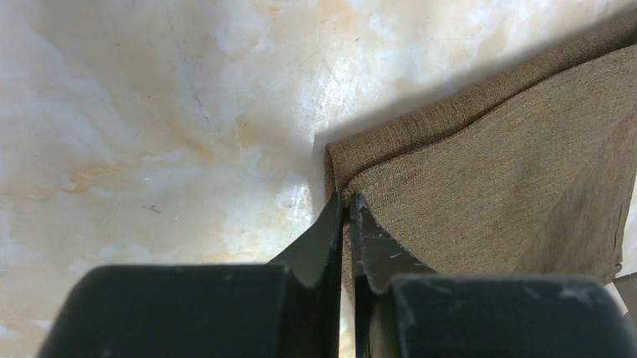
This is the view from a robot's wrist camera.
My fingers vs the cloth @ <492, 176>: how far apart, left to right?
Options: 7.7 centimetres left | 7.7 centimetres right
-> 7.7 centimetres right
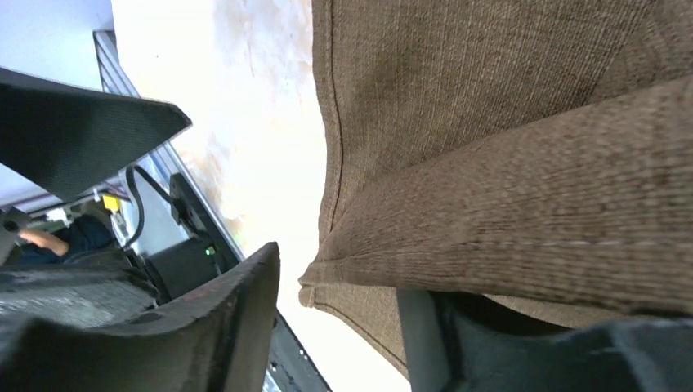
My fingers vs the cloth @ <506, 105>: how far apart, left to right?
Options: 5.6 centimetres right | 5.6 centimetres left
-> 5.6 centimetres right
